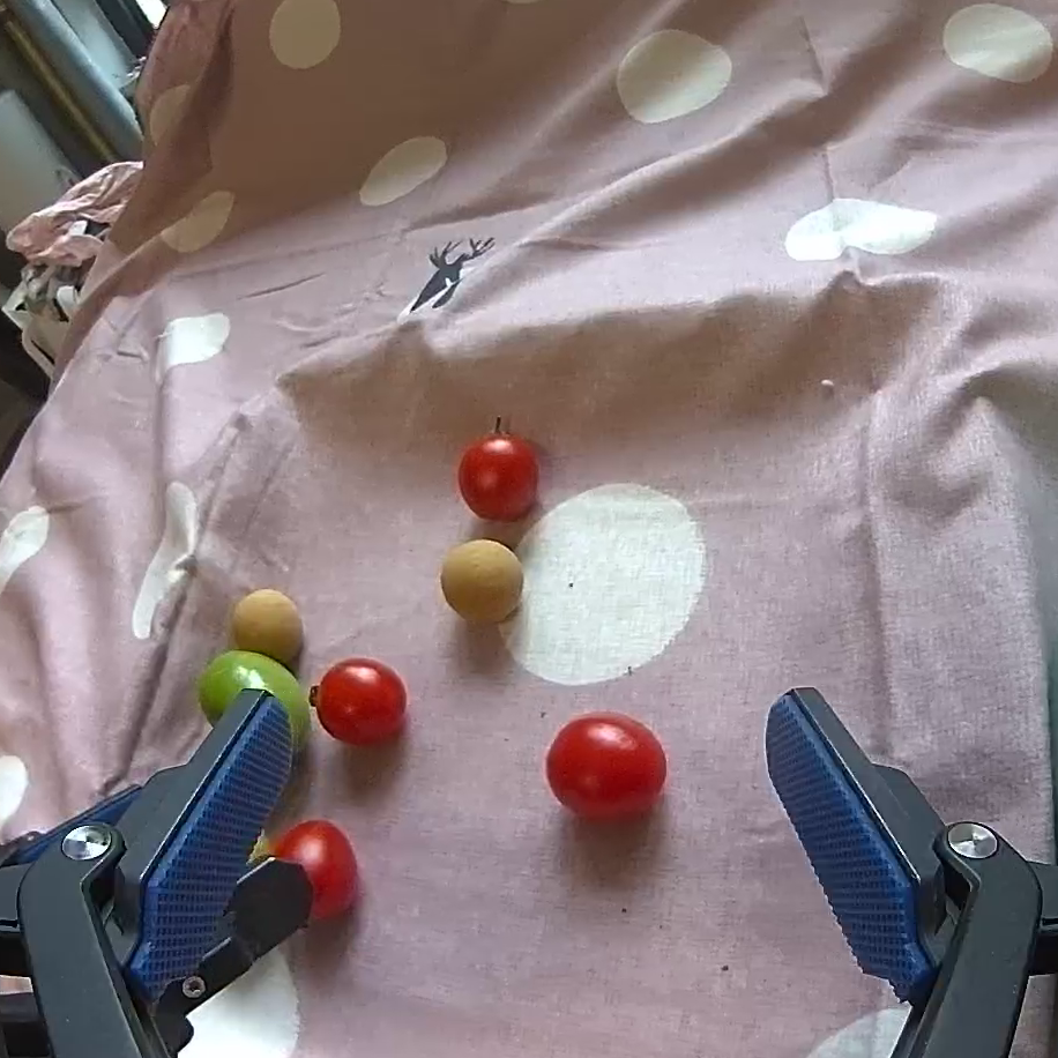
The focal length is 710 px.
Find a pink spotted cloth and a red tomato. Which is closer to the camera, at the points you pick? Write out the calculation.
Pink spotted cloth: at (783, 148), depth: about 30.1 cm
Red tomato: at (604, 764), depth: about 16.4 cm
Comparison: 16.4 < 30.1
Closer: red tomato
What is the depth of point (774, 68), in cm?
32.0
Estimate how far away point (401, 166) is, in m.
0.447
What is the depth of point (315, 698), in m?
0.210
